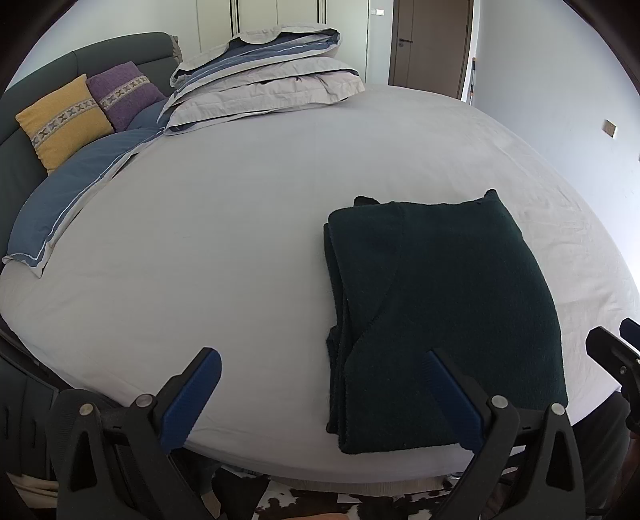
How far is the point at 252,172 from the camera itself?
389 millimetres

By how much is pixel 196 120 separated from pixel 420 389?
88.6 centimetres

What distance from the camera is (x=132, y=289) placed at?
0.777 ft

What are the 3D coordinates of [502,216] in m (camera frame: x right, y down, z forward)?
(0.220, -0.072, 0.231)

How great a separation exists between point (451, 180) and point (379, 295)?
1.078 ft

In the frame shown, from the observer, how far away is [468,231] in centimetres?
21.8

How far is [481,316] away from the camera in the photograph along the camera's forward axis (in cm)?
16.4

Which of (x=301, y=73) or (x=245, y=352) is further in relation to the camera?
(x=301, y=73)

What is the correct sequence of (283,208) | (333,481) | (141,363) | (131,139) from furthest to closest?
(131,139), (283,208), (141,363), (333,481)

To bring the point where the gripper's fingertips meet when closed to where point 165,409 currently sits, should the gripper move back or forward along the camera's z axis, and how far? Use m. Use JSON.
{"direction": "back", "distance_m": 0.071}

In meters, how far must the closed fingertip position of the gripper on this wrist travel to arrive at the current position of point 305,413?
0.077

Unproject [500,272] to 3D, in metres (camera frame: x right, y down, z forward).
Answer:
(0.168, -0.004, 0.184)

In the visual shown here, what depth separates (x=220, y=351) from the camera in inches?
7.66

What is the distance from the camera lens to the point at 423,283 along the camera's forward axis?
18.8 cm

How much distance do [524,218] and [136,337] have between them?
0.589 m

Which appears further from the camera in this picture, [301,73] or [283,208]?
[301,73]

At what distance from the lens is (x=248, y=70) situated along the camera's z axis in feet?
1.875

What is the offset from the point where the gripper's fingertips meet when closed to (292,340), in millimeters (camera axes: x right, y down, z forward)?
(-23, 20, 72)

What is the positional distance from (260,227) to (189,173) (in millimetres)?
272

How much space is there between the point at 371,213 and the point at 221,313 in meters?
0.177

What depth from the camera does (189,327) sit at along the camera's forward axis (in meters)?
0.208

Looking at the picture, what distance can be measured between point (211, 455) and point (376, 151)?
0.529 metres

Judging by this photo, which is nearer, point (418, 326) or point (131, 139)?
point (418, 326)

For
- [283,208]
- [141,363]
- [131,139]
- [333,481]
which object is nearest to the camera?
[333,481]

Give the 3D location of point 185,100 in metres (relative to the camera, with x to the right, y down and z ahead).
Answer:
(-0.460, -0.603, 0.585)

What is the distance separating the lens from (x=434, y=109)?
736 mm

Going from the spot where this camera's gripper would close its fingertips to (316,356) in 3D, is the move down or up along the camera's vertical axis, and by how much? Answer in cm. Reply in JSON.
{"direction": "down", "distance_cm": 3.1}
